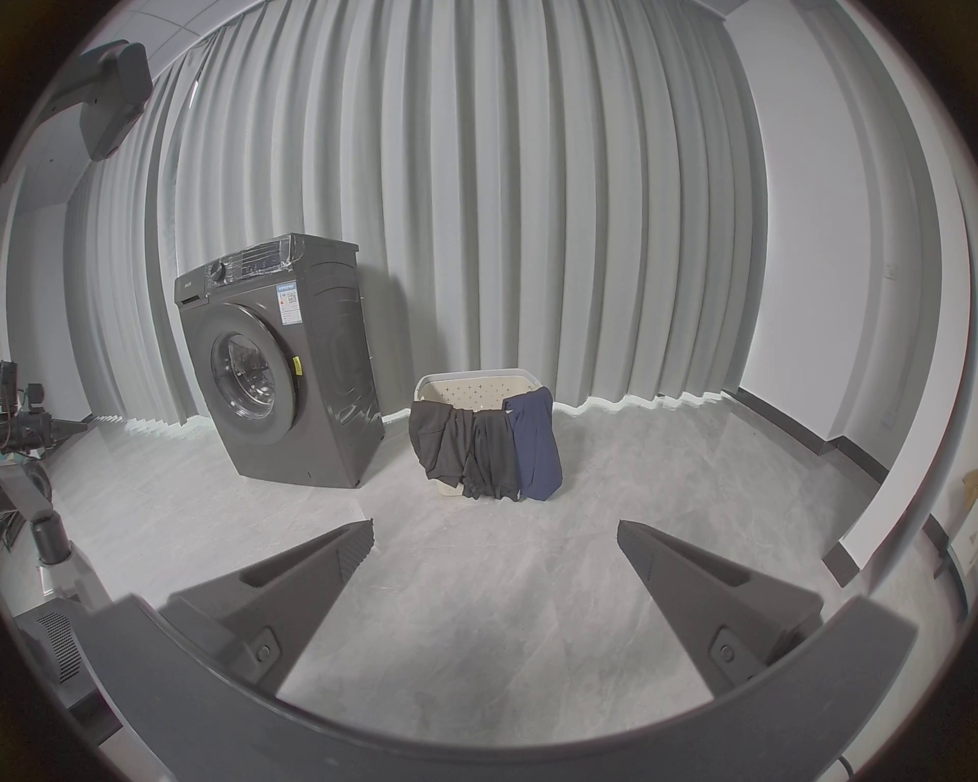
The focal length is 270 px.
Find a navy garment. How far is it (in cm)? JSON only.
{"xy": [531, 419], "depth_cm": 72.3}
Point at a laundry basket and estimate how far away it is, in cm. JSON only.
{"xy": [484, 389], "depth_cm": 97.4}
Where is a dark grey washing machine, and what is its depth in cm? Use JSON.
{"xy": [273, 316], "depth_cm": 59.9}
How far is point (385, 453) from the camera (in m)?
1.076
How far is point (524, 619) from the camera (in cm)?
48.7
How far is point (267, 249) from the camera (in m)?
0.524
